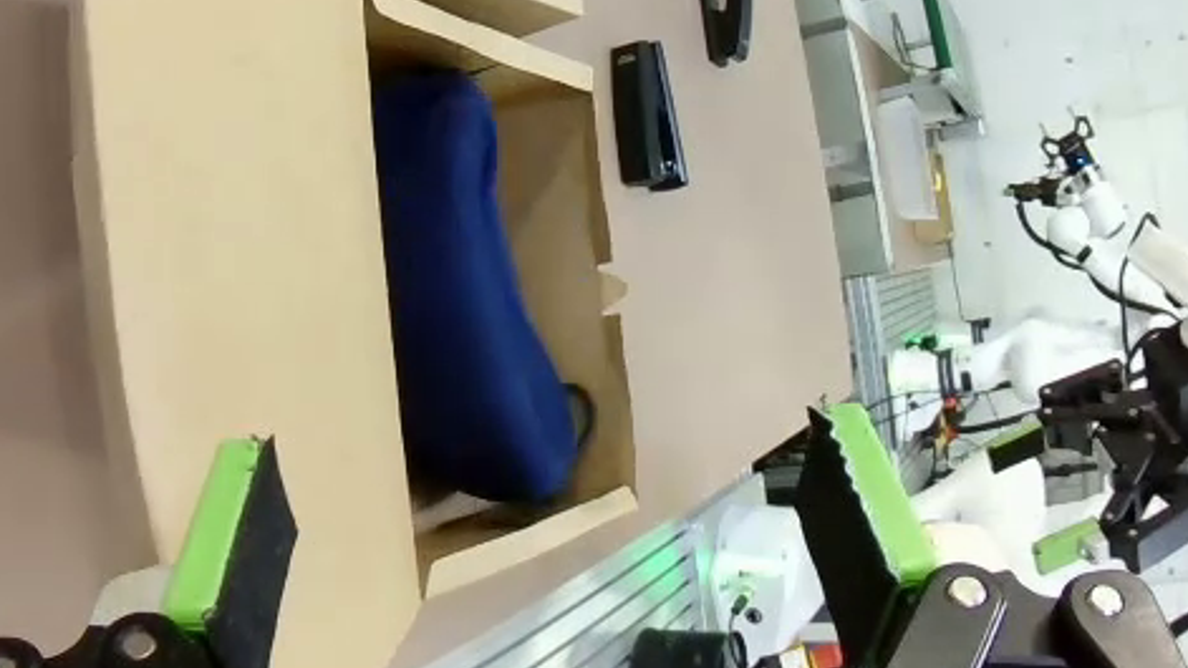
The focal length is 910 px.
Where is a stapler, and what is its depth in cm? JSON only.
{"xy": [644, 112], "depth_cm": 70.9}
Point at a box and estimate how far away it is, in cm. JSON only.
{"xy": [230, 36], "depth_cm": 24.0}
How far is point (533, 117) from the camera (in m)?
0.521
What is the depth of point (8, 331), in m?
0.297
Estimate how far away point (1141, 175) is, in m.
2.666
